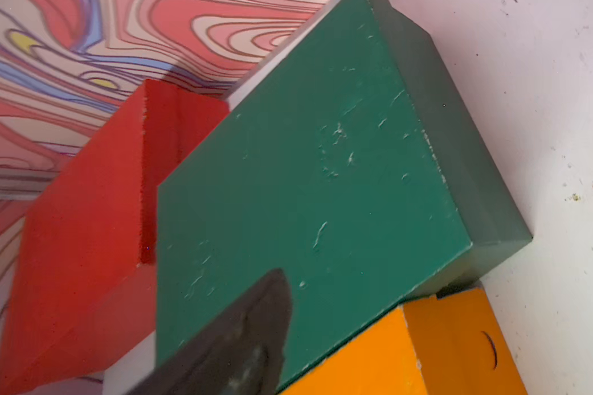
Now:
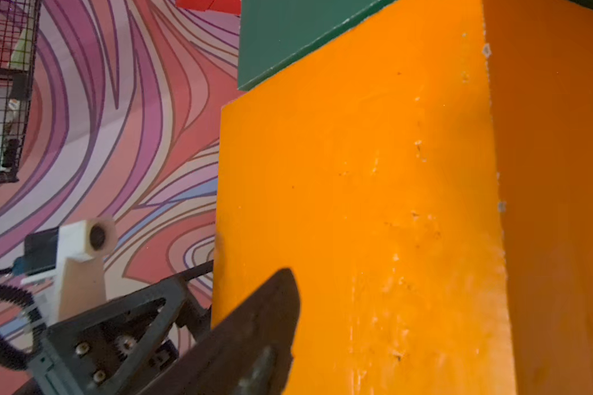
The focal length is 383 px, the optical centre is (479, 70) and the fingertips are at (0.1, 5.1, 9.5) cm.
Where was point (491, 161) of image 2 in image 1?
out of view
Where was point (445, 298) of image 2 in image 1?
out of view
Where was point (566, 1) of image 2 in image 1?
[450, 296]
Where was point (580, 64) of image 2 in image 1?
[468, 334]
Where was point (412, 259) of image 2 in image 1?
out of view
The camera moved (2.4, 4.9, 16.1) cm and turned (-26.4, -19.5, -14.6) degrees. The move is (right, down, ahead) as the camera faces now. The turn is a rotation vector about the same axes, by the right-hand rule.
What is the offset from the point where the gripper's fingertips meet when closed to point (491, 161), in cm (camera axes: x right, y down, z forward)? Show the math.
Match in image 1: out of view, so can't triangulate
Depth: about 12.3 cm
Right of the camera: about 0.4 cm
Down from the camera: about 2.7 cm
Offset = (right, down, depth) - fingertips = (0.4, 2.7, 12.3) - (0.1, 5.1, 9.5) = (0.3, -2.4, 2.8) cm
Is that point where the fingertips would close? no
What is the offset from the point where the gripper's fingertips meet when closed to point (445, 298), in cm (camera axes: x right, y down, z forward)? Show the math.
Match in image 1: out of view, so can't triangulate
Depth: about 13.0 cm
Right of the camera: about -1.2 cm
Down from the camera: about 7.2 cm
Offset = (right, down, depth) - fingertips = (-1.2, 7.2, 13.0) - (0.1, 5.1, 9.5) = (-1.3, 2.1, 3.5) cm
Is that point where the fingertips would close? no
